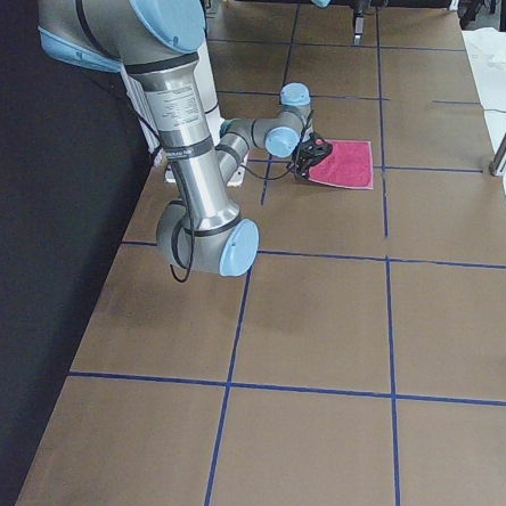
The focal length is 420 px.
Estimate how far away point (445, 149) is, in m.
1.518
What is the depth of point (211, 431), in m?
0.959
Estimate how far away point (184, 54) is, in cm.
62.9
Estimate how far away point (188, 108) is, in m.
0.683
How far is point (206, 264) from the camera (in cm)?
84.3
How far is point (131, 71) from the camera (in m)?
0.638
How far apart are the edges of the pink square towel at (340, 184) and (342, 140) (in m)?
0.208
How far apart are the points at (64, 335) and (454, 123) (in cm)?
150.6
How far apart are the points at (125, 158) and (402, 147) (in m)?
0.978
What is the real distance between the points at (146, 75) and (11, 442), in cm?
92.2
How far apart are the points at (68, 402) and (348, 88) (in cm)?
148.7
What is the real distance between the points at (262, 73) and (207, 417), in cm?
143.0
